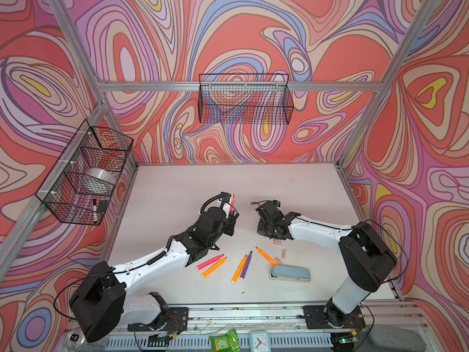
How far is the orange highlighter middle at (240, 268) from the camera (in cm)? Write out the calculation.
Real size ≈ 12.0 cm
Edge pixels: (233, 282), (246, 254)
Size in the image = √((246 − 233)² + (282 − 254)²) = 31 px
Focal length ≈ 220 px
Distance = focal length × real size ÷ size in the image = 220 × 12.0 ÷ 31 = 85.2 cm
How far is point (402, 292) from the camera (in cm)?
84.8
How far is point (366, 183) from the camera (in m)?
1.064
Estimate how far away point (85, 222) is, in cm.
69.9
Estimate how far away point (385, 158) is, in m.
0.930
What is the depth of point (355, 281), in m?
0.503
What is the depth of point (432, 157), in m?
0.712
